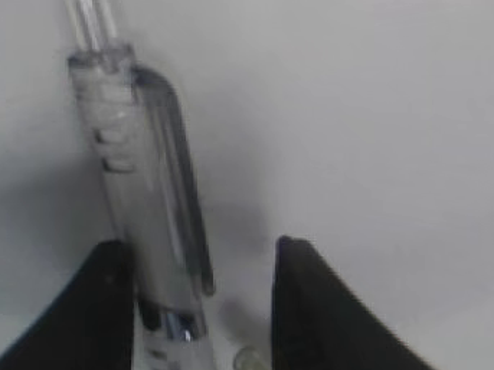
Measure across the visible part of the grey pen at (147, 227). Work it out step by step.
True size ~ 1.4 cm
Edges: (118, 235), (200, 213)
Apparent size = sqrt((200 - 118)**2 + (235 - 213)**2) = 85 px
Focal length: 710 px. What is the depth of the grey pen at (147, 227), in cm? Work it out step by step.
Distance = focal length * true size / apparent size = 710 * 1.4 / 85 = 11.7 cm
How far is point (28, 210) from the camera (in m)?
0.12
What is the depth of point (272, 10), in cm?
11.9
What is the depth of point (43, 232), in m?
0.12
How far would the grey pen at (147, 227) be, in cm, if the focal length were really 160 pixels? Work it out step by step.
Distance = focal length * true size / apparent size = 160 * 1.4 / 85 = 2.6 cm
